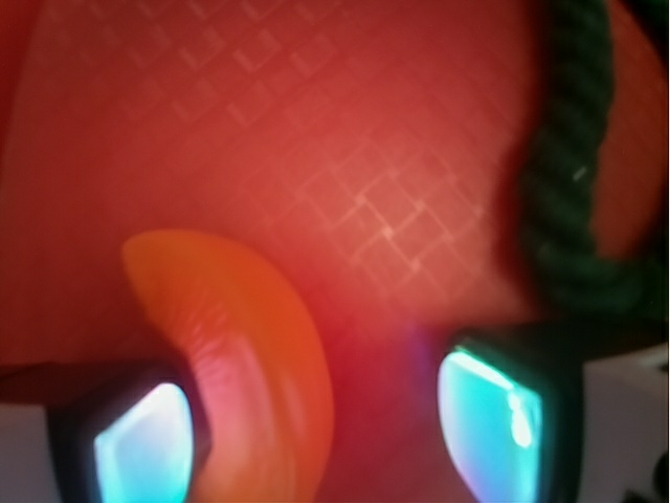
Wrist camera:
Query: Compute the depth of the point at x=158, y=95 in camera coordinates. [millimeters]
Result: About 67 millimeters
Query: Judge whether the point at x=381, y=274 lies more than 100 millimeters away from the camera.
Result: No
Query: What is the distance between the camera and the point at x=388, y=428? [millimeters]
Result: About 66 millimeters
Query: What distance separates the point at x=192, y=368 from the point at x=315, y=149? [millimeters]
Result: About 47 millimeters
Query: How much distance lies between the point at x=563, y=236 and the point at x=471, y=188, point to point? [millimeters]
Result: About 19 millimeters
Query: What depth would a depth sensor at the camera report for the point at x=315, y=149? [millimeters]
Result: About 67 millimeters
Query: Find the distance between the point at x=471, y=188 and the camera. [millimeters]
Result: About 67 millimeters
